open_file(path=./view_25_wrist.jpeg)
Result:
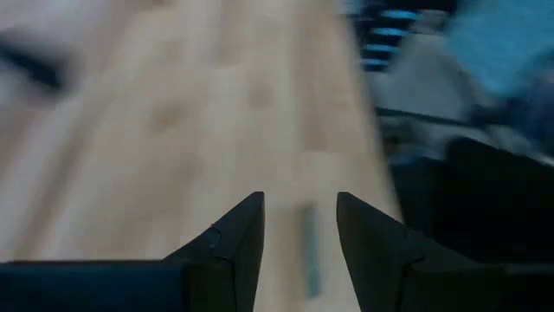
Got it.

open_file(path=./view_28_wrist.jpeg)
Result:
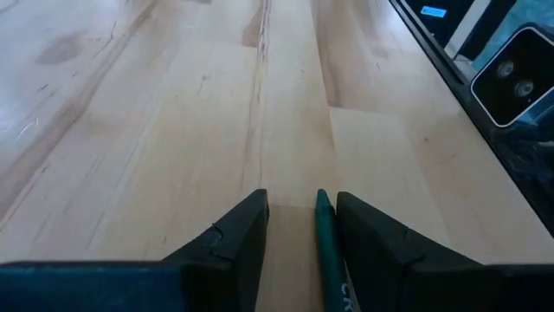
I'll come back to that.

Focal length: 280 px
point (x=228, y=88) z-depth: 15.8 centimeters.
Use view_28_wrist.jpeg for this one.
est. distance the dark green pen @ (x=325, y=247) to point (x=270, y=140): 6.0 centimeters.
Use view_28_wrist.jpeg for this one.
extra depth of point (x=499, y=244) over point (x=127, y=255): 2.6 centimeters.
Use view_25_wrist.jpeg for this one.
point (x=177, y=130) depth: 29.6 centimeters.
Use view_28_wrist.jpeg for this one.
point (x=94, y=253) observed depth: 9.4 centimeters.
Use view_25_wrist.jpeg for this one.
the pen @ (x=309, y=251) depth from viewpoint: 25.9 centimeters.
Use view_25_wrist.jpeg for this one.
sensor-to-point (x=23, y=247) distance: 20.8 centimeters.
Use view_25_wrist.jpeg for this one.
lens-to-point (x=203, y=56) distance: 36.9 centimeters.
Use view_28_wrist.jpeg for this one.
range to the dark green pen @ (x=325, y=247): 9.9 centimeters.
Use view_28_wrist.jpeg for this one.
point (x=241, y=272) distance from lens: 6.7 centimeters.
